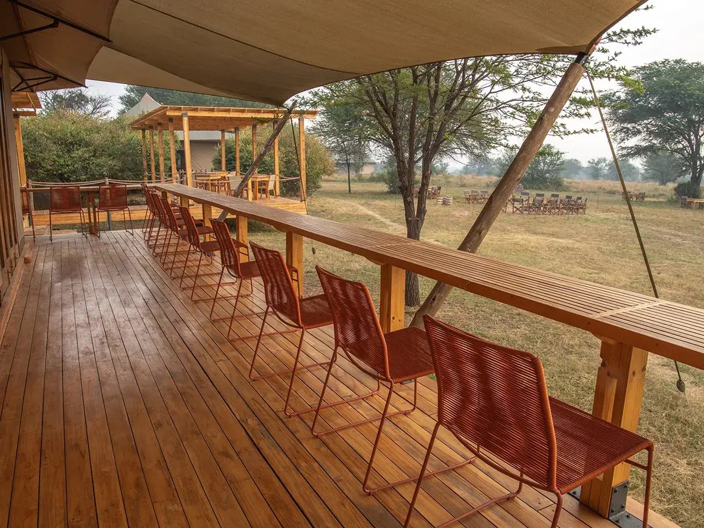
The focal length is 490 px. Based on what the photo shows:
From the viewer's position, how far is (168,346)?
12.3ft

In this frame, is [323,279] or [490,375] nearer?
[490,375]

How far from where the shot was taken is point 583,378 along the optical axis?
662 centimetres

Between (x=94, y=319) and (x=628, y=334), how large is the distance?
4.23 meters

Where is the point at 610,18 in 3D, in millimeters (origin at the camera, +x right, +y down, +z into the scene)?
(1272, -1209, 2463)

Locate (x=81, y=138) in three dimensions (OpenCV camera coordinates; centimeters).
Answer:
(-1047, -486, 1861)

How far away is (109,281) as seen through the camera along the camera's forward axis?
18.6 ft

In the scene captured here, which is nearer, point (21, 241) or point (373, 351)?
point (373, 351)

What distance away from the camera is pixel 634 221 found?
2.88 metres

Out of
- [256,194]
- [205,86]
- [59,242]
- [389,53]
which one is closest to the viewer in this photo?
[389,53]

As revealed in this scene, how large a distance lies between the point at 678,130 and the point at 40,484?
1077 inches

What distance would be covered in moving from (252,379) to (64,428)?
1.09 m

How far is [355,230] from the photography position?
387 centimetres

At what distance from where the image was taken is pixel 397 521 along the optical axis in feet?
6.43

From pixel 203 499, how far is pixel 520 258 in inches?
503

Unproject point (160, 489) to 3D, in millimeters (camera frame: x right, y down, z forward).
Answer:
(-834, 979, 2102)

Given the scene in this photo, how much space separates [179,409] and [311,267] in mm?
9752

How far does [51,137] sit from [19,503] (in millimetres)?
19746

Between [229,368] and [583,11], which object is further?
[229,368]

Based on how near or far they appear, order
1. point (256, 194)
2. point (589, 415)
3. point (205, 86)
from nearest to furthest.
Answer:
1. point (589, 415)
2. point (205, 86)
3. point (256, 194)

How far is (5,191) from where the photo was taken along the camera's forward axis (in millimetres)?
5608

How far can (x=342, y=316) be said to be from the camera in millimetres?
2389

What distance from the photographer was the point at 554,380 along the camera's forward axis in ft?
21.3
